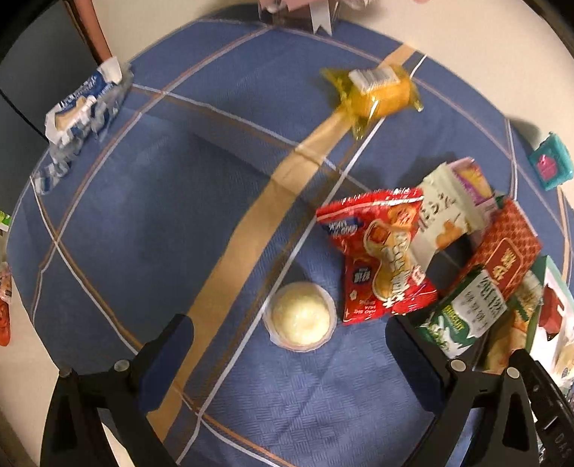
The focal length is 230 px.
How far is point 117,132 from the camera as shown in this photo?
0.198 m

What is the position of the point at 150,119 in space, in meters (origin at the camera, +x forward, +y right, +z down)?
(0.201, -0.149, -0.129)

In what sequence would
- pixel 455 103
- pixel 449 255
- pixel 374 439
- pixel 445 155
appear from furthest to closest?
pixel 455 103
pixel 445 155
pixel 449 255
pixel 374 439

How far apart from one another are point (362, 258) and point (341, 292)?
3.1 centimetres

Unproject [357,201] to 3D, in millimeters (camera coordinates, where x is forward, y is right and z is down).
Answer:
(135, 42, -20)

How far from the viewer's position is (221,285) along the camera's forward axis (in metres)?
0.151

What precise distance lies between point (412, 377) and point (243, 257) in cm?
12.6

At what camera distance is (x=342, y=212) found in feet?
0.443

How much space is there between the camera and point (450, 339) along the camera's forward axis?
0.115 m

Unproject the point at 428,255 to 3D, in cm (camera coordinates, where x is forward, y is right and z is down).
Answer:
(14.6, 10.3, 1.4)

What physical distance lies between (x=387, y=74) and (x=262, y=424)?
309 mm

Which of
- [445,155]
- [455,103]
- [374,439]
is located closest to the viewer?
[374,439]

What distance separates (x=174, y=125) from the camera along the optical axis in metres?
0.196

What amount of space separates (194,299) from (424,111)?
30.5cm

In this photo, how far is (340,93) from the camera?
0.177m

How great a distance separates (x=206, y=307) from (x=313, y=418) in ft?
0.366

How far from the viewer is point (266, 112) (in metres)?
0.198

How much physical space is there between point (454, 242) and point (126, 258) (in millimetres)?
279

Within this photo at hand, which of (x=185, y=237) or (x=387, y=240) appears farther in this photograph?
(x=185, y=237)

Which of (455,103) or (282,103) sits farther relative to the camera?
(455,103)

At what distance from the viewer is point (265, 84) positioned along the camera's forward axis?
0.214 m

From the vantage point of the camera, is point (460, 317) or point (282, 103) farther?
point (282, 103)

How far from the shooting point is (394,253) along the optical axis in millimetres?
117
